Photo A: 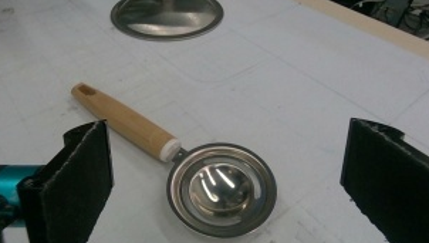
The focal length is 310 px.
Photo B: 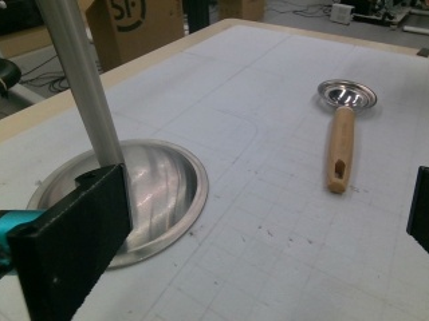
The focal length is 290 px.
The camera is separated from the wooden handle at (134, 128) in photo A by 22.8cm.
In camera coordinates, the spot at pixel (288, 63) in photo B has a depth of 48.0cm.
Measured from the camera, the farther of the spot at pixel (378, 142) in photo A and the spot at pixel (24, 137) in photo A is the spot at pixel (24, 137) in photo A.
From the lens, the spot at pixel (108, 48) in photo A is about 33.7cm away.
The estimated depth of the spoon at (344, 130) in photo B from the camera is 29.4cm.
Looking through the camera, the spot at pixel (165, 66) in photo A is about 31.6cm away.
